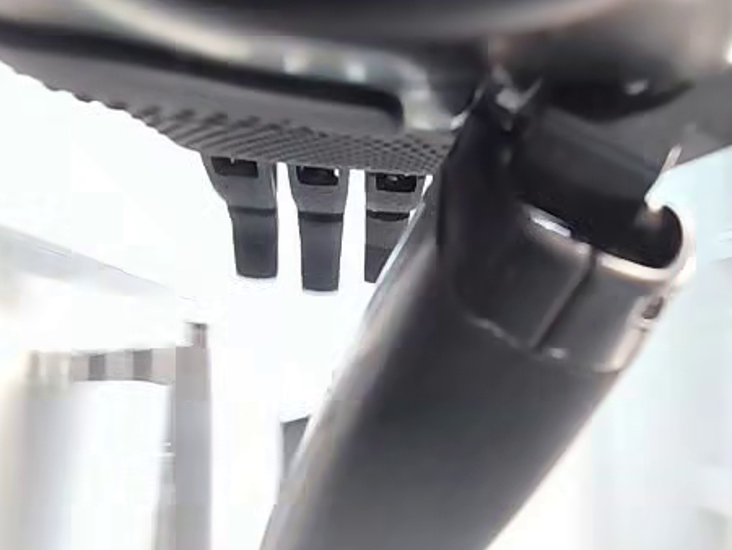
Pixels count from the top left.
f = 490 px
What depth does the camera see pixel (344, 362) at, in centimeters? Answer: It's about 6.5 cm away.
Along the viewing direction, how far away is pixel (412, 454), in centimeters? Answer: I'd estimate 6.0 cm.
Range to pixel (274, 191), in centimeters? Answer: 13.7 cm or so.
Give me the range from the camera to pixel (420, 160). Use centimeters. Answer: I'd estimate 7.7 cm.
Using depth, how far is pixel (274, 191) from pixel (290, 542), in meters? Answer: Close to 0.089 m.
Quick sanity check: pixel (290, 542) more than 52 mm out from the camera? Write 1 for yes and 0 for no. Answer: 1
